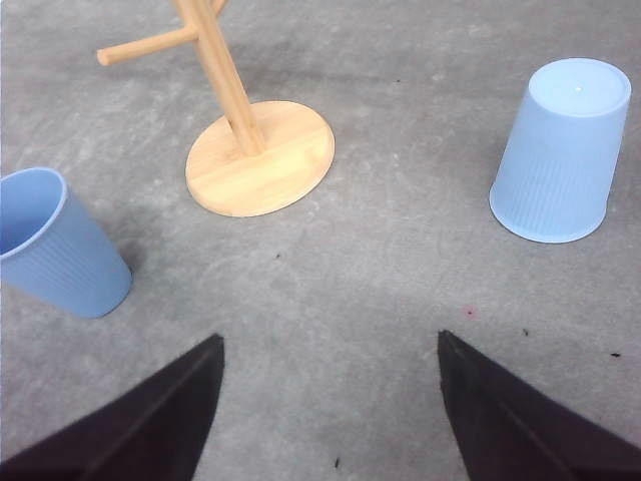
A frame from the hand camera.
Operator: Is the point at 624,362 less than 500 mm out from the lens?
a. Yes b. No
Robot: a
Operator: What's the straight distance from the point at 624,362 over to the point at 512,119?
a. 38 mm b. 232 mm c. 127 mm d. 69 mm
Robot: b
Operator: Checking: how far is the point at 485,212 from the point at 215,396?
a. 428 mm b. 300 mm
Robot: b
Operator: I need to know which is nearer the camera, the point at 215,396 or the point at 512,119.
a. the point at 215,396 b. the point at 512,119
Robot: a
